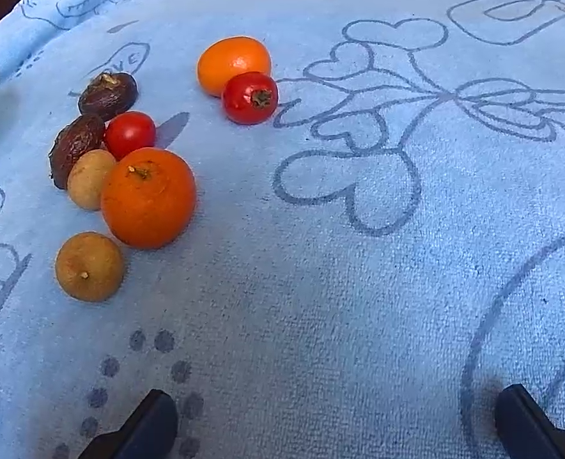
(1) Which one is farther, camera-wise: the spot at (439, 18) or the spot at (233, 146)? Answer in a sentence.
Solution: Seen from the camera, of the spot at (439, 18) and the spot at (233, 146) the further one is the spot at (439, 18).
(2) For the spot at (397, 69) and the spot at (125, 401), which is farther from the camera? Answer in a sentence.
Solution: Between the spot at (397, 69) and the spot at (125, 401), the more distant from the lens is the spot at (397, 69).
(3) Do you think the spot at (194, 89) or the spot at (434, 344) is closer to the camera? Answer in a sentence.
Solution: Comparing the spot at (194, 89) with the spot at (434, 344), the nearer to the camera is the spot at (434, 344).
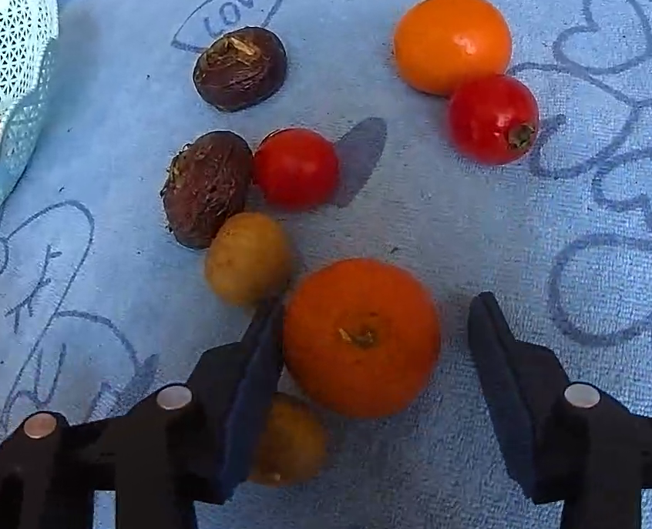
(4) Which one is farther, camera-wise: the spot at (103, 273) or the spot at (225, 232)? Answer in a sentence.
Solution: Seen from the camera, of the spot at (103, 273) and the spot at (225, 232) the further one is the spot at (103, 273).
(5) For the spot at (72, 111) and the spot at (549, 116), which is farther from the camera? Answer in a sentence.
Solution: Between the spot at (72, 111) and the spot at (549, 116), the more distant from the lens is the spot at (72, 111).
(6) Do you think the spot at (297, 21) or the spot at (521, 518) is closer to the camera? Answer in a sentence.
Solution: Comparing the spot at (297, 21) with the spot at (521, 518), the nearer to the camera is the spot at (521, 518).
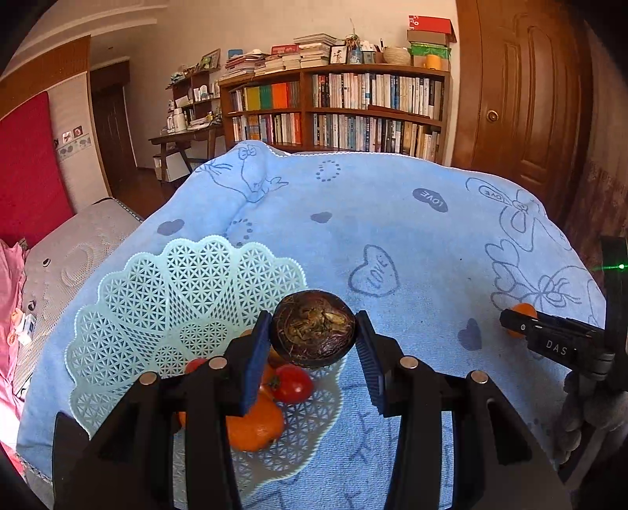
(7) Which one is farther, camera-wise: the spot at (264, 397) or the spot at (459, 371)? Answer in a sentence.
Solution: Seen from the camera, of the spot at (264, 397) and the spot at (459, 371) the further one is the spot at (459, 371).
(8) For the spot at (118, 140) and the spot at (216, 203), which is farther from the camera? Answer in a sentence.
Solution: Between the spot at (118, 140) and the spot at (216, 203), the more distant from the lens is the spot at (118, 140).
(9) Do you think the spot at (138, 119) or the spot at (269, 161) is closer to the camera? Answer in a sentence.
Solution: Comparing the spot at (138, 119) with the spot at (269, 161), the nearer to the camera is the spot at (269, 161).
